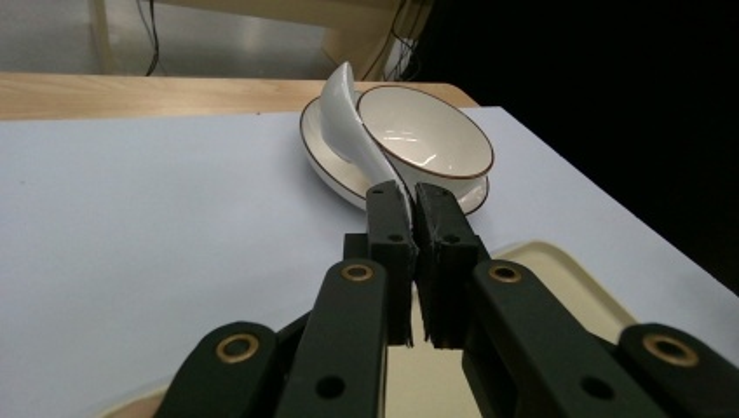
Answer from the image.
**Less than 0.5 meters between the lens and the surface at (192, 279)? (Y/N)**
Y.

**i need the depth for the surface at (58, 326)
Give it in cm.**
18.1

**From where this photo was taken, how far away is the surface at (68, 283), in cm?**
19.6

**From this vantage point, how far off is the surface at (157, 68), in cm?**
151.1

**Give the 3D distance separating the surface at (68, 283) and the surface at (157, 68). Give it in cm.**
160.6

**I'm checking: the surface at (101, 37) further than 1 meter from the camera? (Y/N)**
Y.

